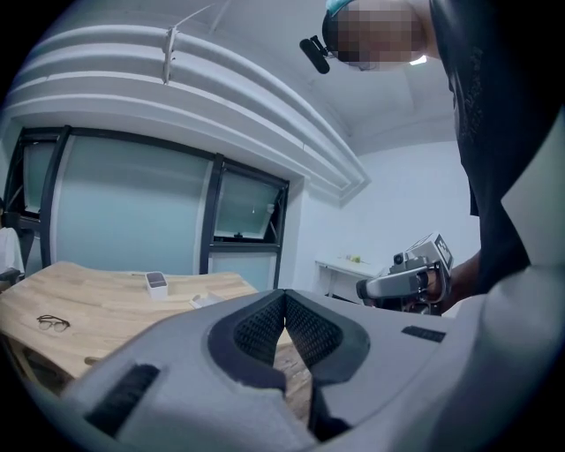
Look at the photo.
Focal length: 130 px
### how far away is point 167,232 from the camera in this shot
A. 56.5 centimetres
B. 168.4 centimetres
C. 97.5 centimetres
C

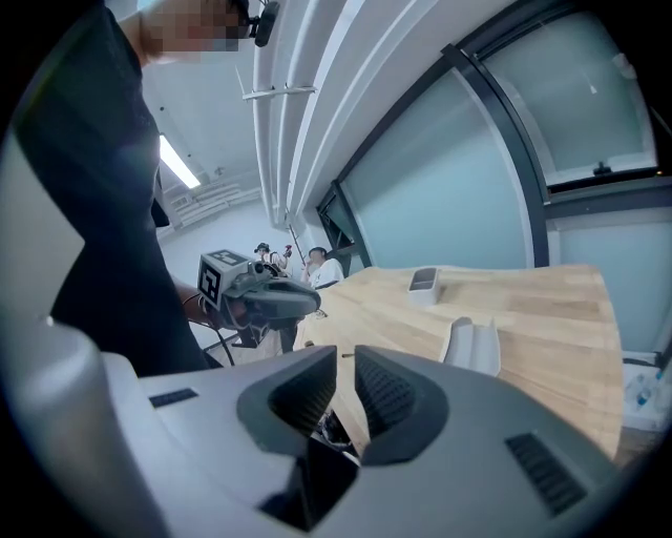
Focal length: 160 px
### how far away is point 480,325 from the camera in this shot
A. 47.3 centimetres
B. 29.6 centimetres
B

